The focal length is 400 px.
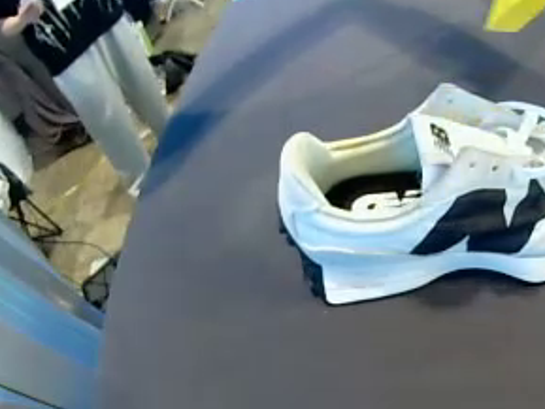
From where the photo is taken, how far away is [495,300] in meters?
0.245

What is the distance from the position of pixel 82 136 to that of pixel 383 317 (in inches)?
114.30

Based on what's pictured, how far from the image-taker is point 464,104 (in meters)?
0.243

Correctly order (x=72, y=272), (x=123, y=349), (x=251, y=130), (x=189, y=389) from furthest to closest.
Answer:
(x=72, y=272), (x=251, y=130), (x=123, y=349), (x=189, y=389)

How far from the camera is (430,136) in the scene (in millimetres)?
224

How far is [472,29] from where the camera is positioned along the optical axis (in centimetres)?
48.9

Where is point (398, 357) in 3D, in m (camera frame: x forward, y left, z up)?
(0.248, -0.085, -0.105)

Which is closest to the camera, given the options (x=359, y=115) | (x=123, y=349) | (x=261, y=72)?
(x=123, y=349)

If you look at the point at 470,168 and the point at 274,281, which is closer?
the point at 470,168

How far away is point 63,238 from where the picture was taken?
6.650ft

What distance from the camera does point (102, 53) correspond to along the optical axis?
56.17 inches

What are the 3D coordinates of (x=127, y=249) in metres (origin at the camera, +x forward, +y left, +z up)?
(0.438, 0.170, -0.042)

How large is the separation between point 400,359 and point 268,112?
345mm

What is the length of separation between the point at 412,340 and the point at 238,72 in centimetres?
48.6

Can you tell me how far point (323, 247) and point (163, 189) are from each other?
289mm

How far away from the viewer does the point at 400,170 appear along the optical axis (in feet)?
0.923

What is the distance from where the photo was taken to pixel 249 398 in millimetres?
273

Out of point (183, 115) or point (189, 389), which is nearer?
point (189, 389)

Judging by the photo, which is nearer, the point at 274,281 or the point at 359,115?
the point at 274,281

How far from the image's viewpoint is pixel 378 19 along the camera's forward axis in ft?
1.895

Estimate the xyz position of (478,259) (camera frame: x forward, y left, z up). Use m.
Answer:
(0.244, -0.140, -0.034)

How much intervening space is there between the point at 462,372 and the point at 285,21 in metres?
0.655

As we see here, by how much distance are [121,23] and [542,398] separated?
172.8 centimetres
